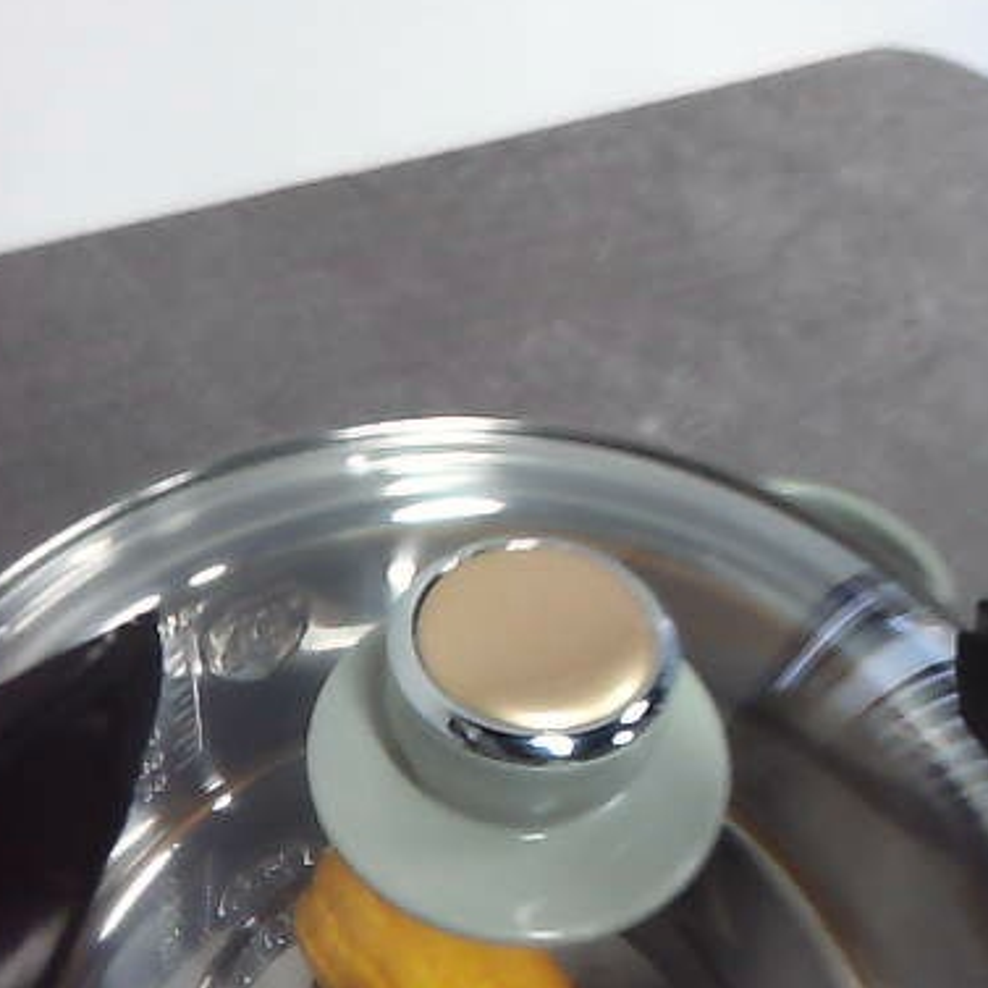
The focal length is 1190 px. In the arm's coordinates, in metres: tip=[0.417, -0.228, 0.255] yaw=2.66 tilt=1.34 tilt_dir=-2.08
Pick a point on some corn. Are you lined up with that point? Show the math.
Corn: at (431, 981)
Where the gripper would land if lowered vertically: below the picture
Offset right in the picture ≈ -0.015 m
Offset up in the picture ≈ 0.042 m
Picture right, in the arm's axes = (cos(yaw), sin(yaw)) = (cos(2.66), sin(2.66)) = (-0.886, 0.463)
Picture up, in the arm's axes = (-sin(yaw), cos(yaw)) = (-0.463, -0.886)
Move = offset right × picture right + offset up × picture up = -0.015 × (-0.886, 0.463) + 0.042 × (-0.463, -0.886) = (-0.006, -0.044) m
Goal = tip + move = (0.417, -0.228) + (-0.006, -0.044) = (0.411, -0.272) m
Length of the move = √((-0.006)² + (-0.044)²) = 0.044 m
Lined up (within 0.02 m)? 0.044 ≥ 0.02, so no
